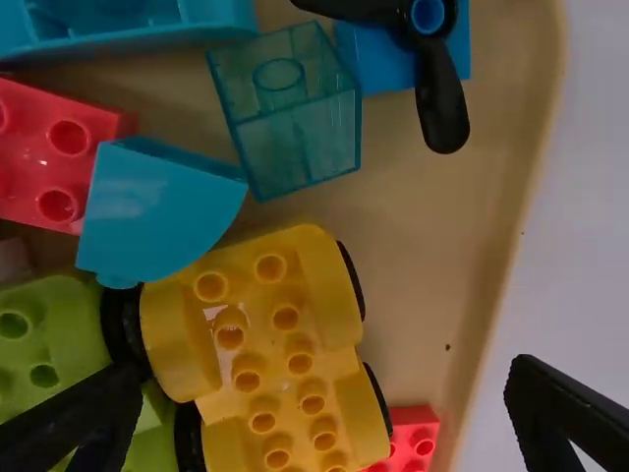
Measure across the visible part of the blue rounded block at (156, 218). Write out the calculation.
True size ~ 3.2 cm
Edge pixels: (87, 204), (224, 232)
Size in pixels = sqrt((224 - 87)**2 + (232 - 204)**2) = 140 px
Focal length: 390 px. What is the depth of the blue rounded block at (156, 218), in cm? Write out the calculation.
Depth = focal length * true size / size in pixels = 390 * 3.2 / 140 = 8.9 cm
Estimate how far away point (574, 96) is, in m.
0.14
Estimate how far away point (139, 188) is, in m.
0.09
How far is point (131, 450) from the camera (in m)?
0.12
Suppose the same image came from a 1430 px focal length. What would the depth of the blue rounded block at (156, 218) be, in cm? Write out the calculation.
Depth = focal length * true size / size in pixels = 1430 * 3.2 / 140 = 32.7 cm
